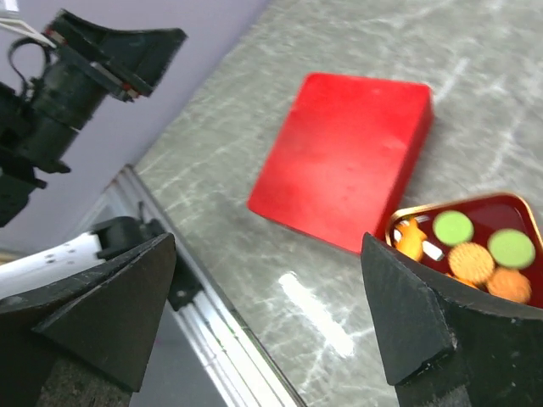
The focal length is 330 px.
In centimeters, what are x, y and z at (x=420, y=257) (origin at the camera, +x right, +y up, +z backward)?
(18.6, -7.3, -43.4)

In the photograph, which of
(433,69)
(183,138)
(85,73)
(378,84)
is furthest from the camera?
(183,138)

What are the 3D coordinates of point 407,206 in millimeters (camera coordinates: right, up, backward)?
(184, -7, -473)

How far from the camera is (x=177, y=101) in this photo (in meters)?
0.774

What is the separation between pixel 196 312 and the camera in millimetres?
574

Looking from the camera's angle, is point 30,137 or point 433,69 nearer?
point 30,137

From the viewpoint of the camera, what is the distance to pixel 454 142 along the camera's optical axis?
0.472m

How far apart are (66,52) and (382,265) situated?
35.4cm

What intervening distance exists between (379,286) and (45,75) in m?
0.382

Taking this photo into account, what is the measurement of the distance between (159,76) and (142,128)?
0.445 m

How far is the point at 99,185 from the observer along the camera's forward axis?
78.3 centimetres

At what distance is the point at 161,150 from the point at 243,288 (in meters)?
0.396

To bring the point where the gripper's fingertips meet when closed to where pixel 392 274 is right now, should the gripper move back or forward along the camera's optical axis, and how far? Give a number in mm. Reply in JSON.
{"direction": "back", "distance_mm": 43}

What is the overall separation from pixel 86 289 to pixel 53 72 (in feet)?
1.116

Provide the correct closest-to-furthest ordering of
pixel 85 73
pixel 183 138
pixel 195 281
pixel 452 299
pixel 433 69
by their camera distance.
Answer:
pixel 452 299
pixel 85 73
pixel 433 69
pixel 195 281
pixel 183 138

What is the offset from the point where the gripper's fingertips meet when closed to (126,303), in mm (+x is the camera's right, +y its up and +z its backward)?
(-42, -14, 45)

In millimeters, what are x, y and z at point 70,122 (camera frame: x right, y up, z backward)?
(-220, 84, -351)

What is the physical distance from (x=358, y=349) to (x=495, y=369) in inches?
16.67

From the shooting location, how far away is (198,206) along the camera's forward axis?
65.4cm

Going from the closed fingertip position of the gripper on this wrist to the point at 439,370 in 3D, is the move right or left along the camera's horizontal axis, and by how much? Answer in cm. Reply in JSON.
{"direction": "right", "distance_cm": 4.2}

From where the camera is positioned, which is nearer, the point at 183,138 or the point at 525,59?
the point at 525,59

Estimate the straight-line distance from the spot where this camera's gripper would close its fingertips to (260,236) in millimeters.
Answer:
420

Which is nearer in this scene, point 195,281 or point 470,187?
point 470,187

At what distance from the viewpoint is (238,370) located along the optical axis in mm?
507

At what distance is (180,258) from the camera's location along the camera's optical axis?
622 millimetres

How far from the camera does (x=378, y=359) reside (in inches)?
16.78

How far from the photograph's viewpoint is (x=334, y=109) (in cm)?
49.9
